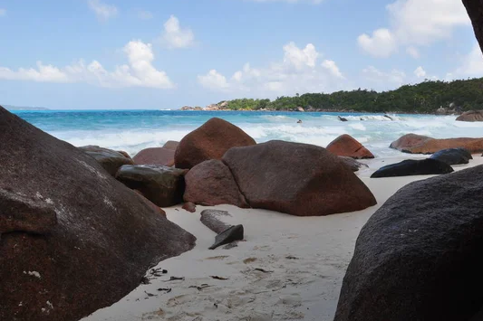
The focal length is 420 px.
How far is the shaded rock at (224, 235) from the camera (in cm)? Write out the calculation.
Endpoints: (208, 247), (243, 236)
Actual size ≈ 35.7 cm
Size in pixels = sqrt((243 - 208)^2 + (247 - 236)^2) = 37 px
Distance = focal length * actual size / size in pixels = 420 * 35.7 / 37 = 405.2 cm
